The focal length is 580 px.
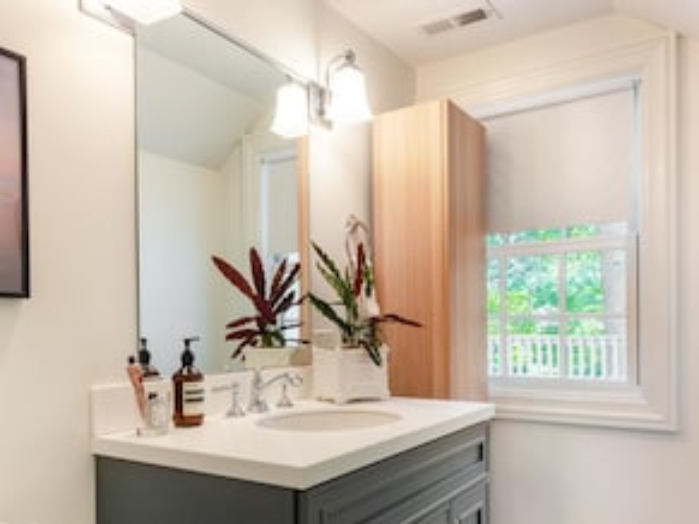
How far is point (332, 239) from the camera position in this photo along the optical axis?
2.19 metres

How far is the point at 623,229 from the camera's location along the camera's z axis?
2.40 metres

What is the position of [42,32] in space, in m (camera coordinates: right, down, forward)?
(-0.67, -0.48, 1.33)

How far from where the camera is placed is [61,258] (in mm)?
1295

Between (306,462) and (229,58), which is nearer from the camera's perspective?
(306,462)

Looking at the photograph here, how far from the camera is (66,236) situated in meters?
1.31

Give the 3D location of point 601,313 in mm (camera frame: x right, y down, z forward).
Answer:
(1036, 232, 2414)

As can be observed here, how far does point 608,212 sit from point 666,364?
64cm

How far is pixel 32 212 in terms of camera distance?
125cm

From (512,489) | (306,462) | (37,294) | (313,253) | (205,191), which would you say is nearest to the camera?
(306,462)

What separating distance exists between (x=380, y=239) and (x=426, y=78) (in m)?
0.93

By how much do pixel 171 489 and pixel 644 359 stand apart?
1865 millimetres

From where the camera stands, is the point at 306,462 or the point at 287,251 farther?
the point at 287,251

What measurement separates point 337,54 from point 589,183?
1.14 m

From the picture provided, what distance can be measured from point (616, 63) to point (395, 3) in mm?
888

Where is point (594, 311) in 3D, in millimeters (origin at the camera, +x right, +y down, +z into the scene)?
(1013, 224, 2431)

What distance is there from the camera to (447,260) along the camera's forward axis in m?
2.21

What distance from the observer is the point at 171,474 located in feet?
3.79

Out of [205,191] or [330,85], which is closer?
[205,191]

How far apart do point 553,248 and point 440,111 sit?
2.54ft

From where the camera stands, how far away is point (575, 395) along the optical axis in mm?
2392

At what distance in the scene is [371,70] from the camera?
254cm

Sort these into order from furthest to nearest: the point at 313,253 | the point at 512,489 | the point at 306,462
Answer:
the point at 512,489 → the point at 313,253 → the point at 306,462
